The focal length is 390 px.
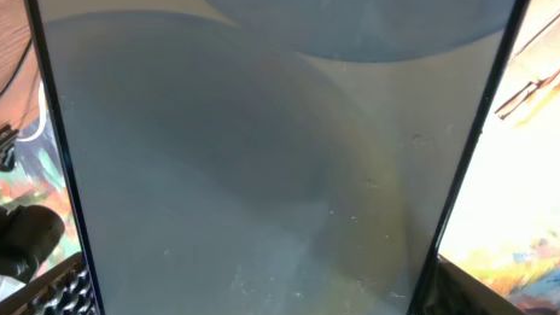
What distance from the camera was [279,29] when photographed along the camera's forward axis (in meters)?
0.061

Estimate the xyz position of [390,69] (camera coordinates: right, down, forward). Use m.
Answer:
(0.018, -0.014, 0.065)

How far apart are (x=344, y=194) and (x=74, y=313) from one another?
0.057 meters

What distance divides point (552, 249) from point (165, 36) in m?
1.429

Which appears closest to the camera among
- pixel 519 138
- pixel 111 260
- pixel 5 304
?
pixel 5 304

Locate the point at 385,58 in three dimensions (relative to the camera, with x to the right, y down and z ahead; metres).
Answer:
(0.017, -0.016, 0.064)

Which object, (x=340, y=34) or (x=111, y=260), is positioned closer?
(x=340, y=34)

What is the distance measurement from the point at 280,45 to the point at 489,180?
117.2cm

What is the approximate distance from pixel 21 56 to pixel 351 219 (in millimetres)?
522

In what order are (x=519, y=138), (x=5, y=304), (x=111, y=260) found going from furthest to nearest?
(x=519, y=138), (x=111, y=260), (x=5, y=304)

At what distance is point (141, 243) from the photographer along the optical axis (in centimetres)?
8.0

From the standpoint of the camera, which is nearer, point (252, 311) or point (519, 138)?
point (252, 311)

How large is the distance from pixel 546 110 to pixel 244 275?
1061 millimetres

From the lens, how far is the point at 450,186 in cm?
7.6

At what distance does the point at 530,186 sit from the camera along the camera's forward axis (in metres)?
1.091

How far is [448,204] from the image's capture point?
78mm

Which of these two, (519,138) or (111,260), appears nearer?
(111,260)

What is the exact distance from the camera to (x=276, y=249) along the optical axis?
0.269ft

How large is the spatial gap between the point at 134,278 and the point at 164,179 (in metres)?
0.027

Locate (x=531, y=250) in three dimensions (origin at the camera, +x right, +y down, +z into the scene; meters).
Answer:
(0.728, 0.268, 1.226)

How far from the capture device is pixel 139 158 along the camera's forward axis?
0.071m

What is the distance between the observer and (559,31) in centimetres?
82.9

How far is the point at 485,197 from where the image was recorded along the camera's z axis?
1131 millimetres
